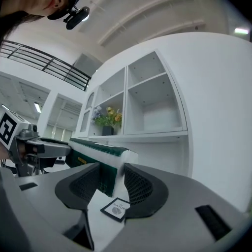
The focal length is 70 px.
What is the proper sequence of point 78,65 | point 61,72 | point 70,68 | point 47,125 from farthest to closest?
point 47,125 > point 78,65 > point 70,68 > point 61,72

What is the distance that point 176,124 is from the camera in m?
0.45

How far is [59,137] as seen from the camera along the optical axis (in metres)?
4.64

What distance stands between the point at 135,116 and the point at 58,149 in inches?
17.90

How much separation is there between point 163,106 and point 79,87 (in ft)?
8.90

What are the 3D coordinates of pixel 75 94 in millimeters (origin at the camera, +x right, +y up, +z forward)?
(-1454, 946, 1771)

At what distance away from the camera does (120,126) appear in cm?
72.4

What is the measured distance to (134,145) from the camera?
59.4 centimetres

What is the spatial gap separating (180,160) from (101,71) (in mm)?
2552

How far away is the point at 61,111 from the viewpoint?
7.972ft

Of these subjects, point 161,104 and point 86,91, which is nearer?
point 161,104

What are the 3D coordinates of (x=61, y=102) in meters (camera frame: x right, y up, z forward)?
(-2.158, 0.806, 1.883)

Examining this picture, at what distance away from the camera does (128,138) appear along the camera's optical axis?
0.38m

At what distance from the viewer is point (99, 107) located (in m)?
0.62

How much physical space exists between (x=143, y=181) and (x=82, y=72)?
10.887 ft

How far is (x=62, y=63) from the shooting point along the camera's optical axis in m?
1.54

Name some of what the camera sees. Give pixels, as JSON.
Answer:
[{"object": "pack", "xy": [98, 148]}]

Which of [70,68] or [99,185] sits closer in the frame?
[99,185]
